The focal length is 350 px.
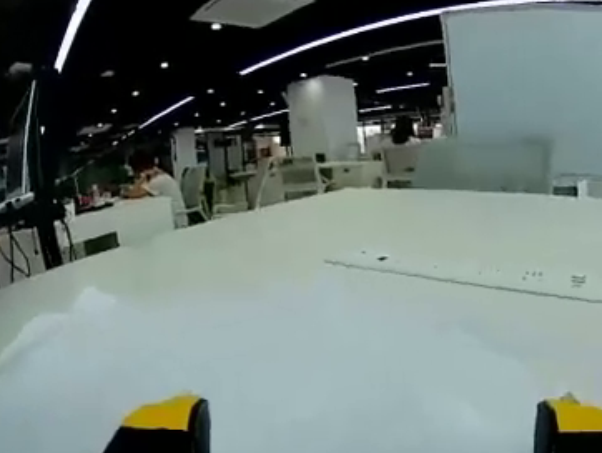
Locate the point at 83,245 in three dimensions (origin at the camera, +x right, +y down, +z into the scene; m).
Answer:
(-1.237, 0.083, 1.699)

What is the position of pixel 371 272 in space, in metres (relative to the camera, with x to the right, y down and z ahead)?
(0.068, 0.044, 0.332)

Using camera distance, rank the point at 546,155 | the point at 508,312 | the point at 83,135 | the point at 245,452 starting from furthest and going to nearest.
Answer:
1. the point at 83,135
2. the point at 546,155
3. the point at 508,312
4. the point at 245,452

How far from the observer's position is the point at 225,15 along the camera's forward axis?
122.53 inches

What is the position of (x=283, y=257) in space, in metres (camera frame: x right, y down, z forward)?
(-0.022, 0.037, 0.424)

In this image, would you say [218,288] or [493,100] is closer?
[218,288]

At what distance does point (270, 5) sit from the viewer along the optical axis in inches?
118.31

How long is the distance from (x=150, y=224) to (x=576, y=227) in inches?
82.26

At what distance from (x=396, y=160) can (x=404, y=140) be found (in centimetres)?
29.3

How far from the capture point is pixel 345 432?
0.434 ft

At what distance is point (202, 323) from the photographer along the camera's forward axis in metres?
0.264

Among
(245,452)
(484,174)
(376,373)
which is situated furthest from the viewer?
(484,174)

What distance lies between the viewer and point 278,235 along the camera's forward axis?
0.549 meters

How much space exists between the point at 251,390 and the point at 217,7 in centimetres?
361.2

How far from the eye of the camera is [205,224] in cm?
76.2

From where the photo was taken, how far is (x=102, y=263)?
20.71 inches

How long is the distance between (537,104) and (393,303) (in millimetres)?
988

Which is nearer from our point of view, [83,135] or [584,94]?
[584,94]

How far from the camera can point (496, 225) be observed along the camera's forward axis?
446 mm

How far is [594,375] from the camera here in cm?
12.1

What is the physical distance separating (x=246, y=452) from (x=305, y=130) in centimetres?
540.8

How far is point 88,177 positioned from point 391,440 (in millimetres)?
6339

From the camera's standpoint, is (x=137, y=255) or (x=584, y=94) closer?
(x=137, y=255)
